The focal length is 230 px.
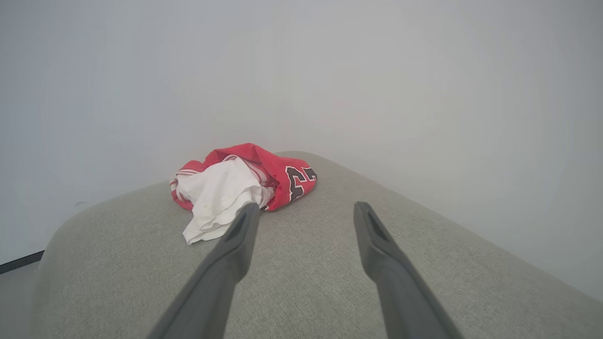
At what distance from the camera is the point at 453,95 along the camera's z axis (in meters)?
0.42

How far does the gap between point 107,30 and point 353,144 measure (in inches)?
30.11

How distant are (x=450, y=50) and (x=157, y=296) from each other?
1.820 feet

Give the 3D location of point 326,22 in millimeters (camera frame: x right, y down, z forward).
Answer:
(61, -362, 567)

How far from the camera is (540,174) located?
13.89 inches

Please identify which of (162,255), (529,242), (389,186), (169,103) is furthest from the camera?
(169,103)

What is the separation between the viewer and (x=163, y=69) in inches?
28.86

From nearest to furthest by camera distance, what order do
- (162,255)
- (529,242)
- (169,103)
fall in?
(162,255) → (529,242) → (169,103)

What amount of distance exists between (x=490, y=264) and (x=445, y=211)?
206mm

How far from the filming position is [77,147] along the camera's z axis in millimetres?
739

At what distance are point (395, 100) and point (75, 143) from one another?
3.193 feet

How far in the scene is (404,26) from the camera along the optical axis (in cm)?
43.8

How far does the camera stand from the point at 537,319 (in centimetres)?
21.9

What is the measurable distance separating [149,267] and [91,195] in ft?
2.66

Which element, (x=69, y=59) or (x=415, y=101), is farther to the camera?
(x=69, y=59)

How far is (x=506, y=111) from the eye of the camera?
1.195 feet

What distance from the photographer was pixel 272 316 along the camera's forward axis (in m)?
0.21

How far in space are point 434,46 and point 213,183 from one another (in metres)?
0.45

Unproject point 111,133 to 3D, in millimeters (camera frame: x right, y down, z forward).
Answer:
(-648, -124, 771)

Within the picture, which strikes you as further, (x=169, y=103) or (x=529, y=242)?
(x=169, y=103)

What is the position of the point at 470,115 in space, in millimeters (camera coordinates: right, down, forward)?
(299, -95, 405)

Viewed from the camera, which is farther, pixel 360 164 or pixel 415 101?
pixel 360 164

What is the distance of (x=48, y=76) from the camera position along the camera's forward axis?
24.72 inches
